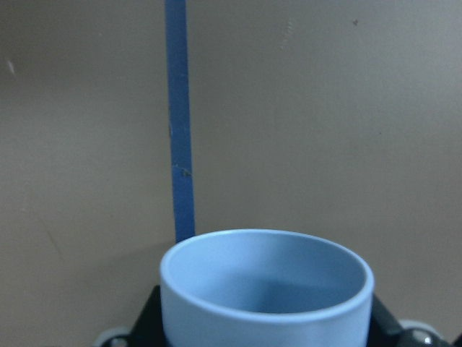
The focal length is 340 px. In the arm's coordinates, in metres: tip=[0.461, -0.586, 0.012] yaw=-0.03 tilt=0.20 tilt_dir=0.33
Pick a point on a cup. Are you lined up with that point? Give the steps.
Cup: pixel (242, 287)
Going straight down, the gripper lands at: (257, 295)
Offset right in the image ~ -0.009 m
Offset up in the image ~ 0.009 m
Image right, in the arm's axes = (cos(yaw), sin(yaw)) = (cos(-0.03), sin(-0.03)) = (1.000, -0.030)
Image up, in the arm's axes = (-sin(yaw), cos(yaw)) = (0.030, 1.000)
Move = offset right * image right + offset up * image up = -0.009 * (1.000, -0.030) + 0.009 * (0.030, 1.000) = (-0.009, 0.009) m
Goal = tip + move = (0.461, -0.586) + (-0.009, 0.009) = (0.452, -0.577) m
Length of the move = sqrt((-0.009)**2 + 0.009**2) = 0.013 m
Lined up (within 0.02 m)? 0.013 < 0.02, so yes
